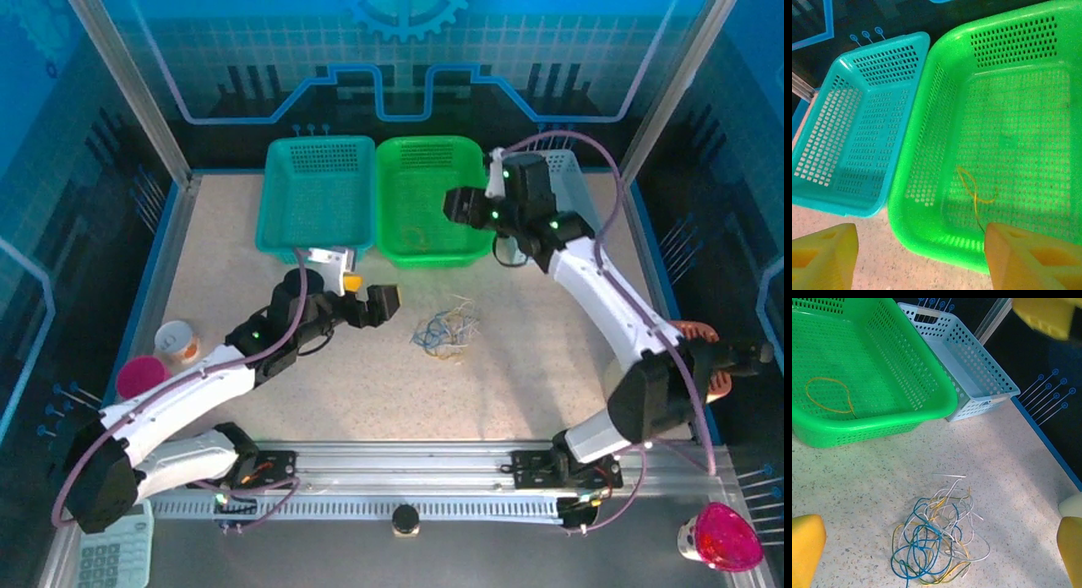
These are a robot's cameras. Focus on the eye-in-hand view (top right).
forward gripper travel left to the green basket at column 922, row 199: 22.0 cm
